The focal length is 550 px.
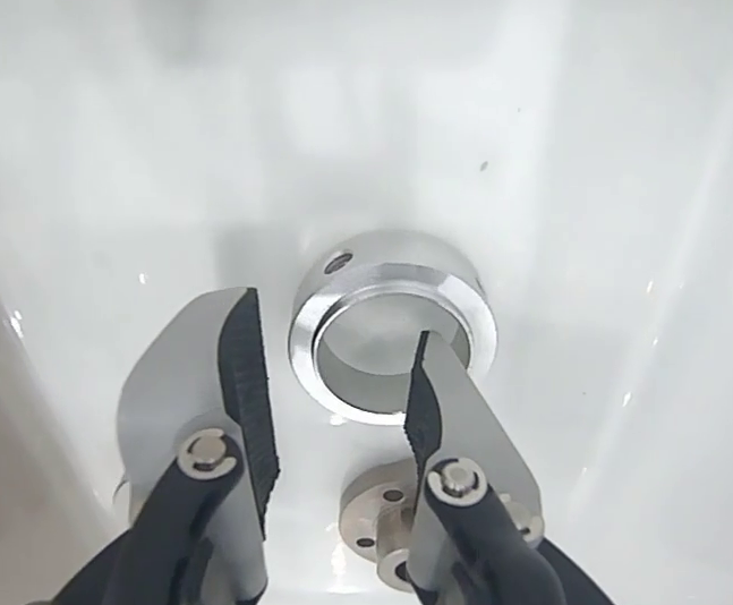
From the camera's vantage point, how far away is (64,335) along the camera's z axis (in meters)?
0.14

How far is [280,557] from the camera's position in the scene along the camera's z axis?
20.4 centimetres

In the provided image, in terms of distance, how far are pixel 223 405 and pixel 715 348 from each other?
12.8 centimetres

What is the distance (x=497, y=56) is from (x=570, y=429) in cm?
10.9

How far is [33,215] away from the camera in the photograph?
0.12 m

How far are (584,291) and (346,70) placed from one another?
0.255ft

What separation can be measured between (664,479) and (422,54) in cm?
15.2

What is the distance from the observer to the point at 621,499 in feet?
0.60

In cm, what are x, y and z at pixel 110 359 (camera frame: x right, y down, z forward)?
(-7.2, 1.6, 14.7)

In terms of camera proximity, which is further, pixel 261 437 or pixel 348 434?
pixel 348 434

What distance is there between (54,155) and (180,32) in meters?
0.04

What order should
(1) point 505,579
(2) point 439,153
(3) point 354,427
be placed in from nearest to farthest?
1. (1) point 505,579
2. (2) point 439,153
3. (3) point 354,427

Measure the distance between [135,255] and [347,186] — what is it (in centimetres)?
5.4

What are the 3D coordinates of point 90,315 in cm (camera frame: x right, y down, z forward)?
(-7.3, 0.3, 13.8)

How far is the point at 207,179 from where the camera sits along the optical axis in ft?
0.39

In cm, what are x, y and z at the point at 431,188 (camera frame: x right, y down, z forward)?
(1.4, -2.5, 12.3)

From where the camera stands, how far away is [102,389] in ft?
0.50

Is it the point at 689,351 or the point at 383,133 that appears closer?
the point at 383,133

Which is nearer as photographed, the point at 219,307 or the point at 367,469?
the point at 219,307

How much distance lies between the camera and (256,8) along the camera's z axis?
0.336 feet

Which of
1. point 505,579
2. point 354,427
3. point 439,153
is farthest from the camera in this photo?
point 354,427

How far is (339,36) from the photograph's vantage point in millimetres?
106

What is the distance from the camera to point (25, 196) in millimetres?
120
